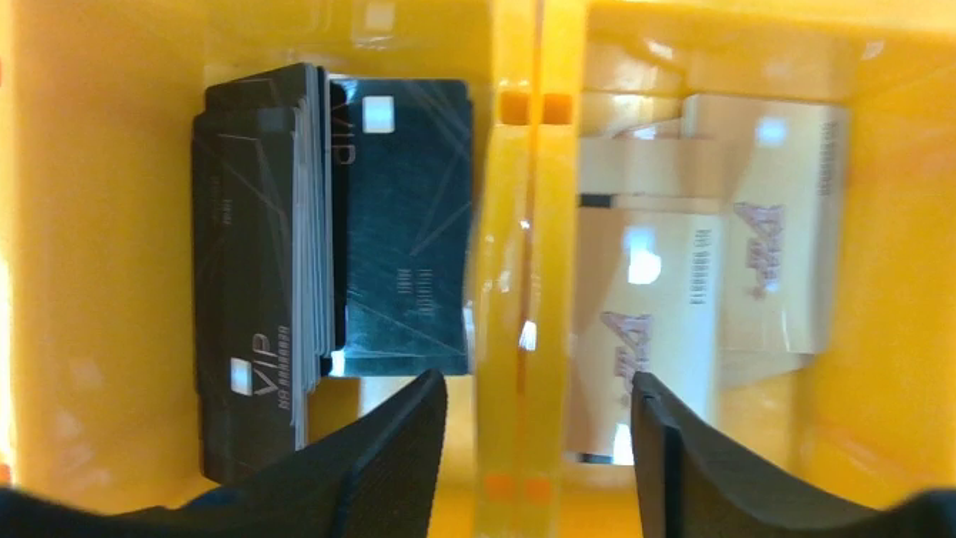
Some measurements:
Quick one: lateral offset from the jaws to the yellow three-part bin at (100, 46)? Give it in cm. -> 10.7 cm left
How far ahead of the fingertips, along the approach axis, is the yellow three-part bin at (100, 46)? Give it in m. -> 0.063 m
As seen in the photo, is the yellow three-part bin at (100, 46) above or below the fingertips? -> above
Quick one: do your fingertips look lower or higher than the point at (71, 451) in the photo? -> higher
